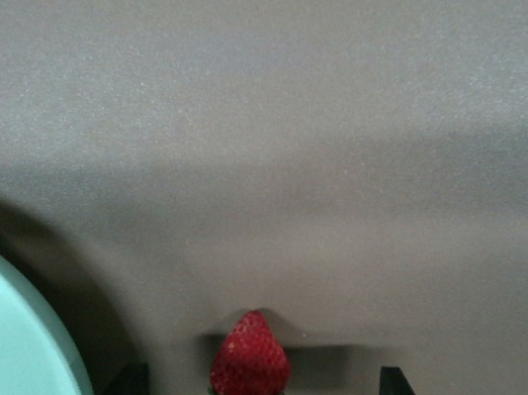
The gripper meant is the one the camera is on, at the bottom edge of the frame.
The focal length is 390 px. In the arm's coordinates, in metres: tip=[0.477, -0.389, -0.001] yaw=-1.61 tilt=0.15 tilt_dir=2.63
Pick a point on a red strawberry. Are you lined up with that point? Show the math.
Red strawberry: pixel (250, 364)
Going straight down, the gripper lands at: (264, 388)
Offset right in the image ~ -0.003 m
Offset up in the image ~ 0.020 m
Image right, in the arm's axes = (cos(yaw), sin(yaw)) = (cos(-1.61), sin(-1.61)) = (-0.039, -0.999)
Image up, in the arm's axes = (-sin(yaw), cos(yaw)) = (0.999, -0.039)
Move = offset right * image right + offset up * image up = -0.003 * (-0.039, -0.999) + 0.020 * (0.999, -0.039) = (0.020, 0.002) m
Goal = tip + move = (0.477, -0.389) + (0.020, 0.002) = (0.497, -0.387) m
Length of the move = sqrt(0.020**2 + 0.002**2) = 0.02010 m
Lined up (within 0.02 m)? 0.02010 >= 0.02, so no
